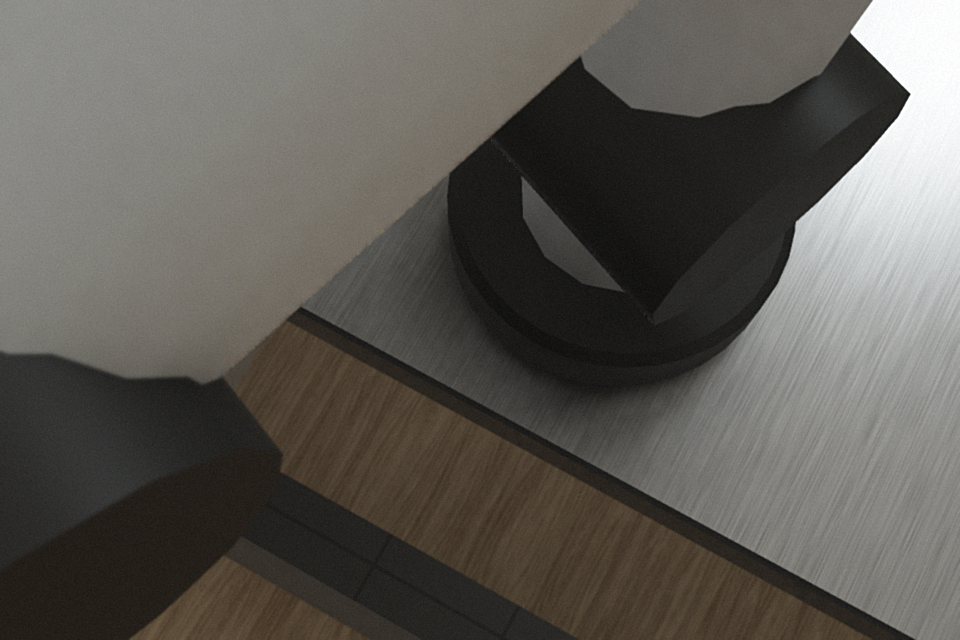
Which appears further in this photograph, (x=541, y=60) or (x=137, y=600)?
(x=137, y=600)

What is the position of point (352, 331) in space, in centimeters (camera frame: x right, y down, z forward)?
(-4.7, 0.4, 47.6)

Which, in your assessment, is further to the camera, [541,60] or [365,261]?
[365,261]

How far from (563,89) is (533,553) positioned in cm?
83.3

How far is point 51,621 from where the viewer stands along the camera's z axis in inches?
8.15

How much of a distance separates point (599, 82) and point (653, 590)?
851 mm

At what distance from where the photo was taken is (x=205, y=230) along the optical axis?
0.185 m

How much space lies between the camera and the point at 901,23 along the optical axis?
516 millimetres

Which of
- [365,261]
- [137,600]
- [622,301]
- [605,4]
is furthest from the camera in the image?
[365,261]

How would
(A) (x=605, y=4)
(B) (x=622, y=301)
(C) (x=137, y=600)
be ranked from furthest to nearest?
1. (B) (x=622, y=301)
2. (C) (x=137, y=600)
3. (A) (x=605, y=4)

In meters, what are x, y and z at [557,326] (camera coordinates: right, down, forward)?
(0.027, 0.002, 0.442)

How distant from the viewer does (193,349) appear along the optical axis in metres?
0.200

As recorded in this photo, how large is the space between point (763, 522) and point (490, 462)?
70.1 centimetres

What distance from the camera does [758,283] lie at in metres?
0.447

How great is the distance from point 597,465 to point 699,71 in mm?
190

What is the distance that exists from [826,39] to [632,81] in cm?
4.8

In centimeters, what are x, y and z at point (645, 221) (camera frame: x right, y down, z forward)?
(4.3, -2.6, 33.7)

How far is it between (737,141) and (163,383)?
176 millimetres

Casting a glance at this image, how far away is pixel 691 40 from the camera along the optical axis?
302 millimetres

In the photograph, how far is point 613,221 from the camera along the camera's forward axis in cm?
34.5

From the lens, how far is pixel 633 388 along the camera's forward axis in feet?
1.548

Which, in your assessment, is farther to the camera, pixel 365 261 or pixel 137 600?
pixel 365 261

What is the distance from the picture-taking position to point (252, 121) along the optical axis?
0.178 meters
